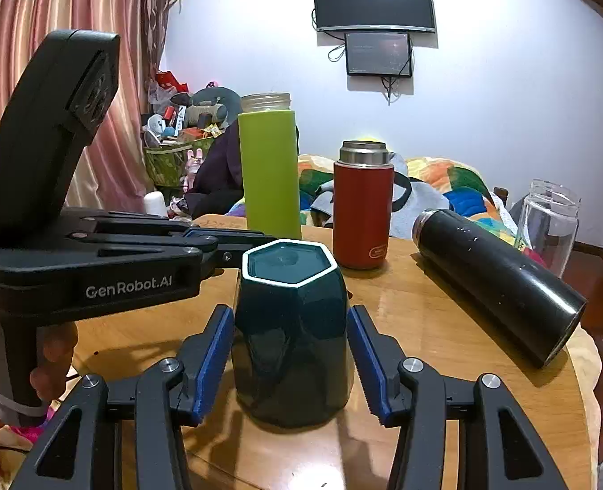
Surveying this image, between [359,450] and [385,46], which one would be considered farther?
[385,46]

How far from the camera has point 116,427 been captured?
5.8 cm

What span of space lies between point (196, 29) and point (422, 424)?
8.126ft

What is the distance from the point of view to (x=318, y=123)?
1716mm

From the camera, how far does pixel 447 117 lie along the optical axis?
54.66 inches

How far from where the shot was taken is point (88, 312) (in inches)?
2.48

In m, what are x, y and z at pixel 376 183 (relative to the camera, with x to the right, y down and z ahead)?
(0.068, -0.055, 0.240)

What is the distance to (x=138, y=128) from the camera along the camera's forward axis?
1.669 m

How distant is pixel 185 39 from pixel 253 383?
2490 mm

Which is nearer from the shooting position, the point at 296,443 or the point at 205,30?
the point at 296,443

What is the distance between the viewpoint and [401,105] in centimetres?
146.6

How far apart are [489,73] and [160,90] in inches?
92.06

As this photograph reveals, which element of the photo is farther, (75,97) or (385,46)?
(385,46)

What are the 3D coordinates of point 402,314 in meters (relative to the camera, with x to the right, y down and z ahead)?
(0.085, 0.058, 0.217)

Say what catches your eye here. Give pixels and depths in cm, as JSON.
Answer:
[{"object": "round wooden table", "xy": [449, 349], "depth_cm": 17.6}, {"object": "dark teal cup", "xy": [291, 340], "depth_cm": 11.0}]

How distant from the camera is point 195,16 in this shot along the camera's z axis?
59.71 inches

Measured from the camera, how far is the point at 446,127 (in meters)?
1.422

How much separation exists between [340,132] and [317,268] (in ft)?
5.783
